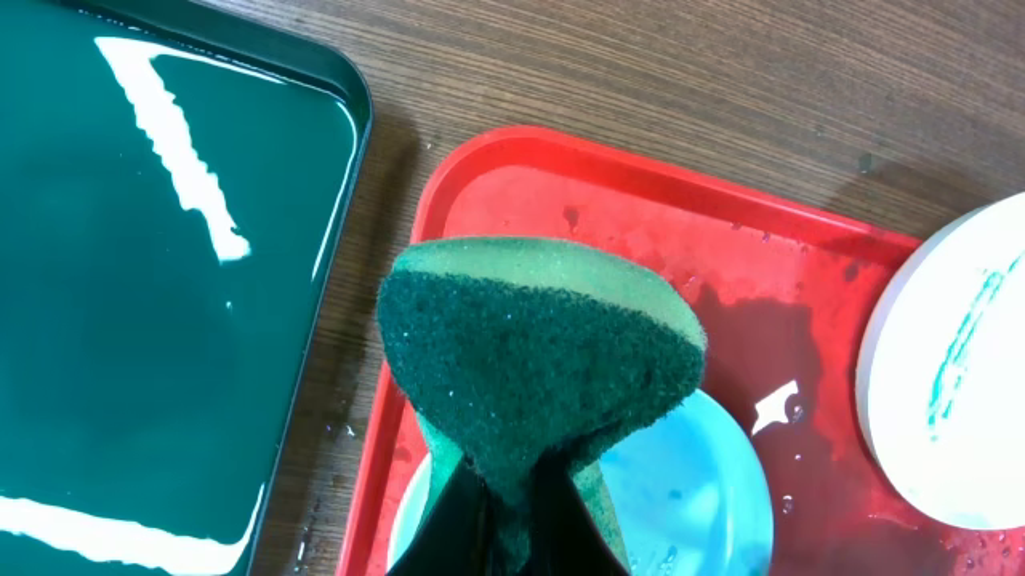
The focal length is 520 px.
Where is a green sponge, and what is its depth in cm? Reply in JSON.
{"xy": [546, 343], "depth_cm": 7.7}
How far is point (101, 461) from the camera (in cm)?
21.6
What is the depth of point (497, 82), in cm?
24.0
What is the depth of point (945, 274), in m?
0.262
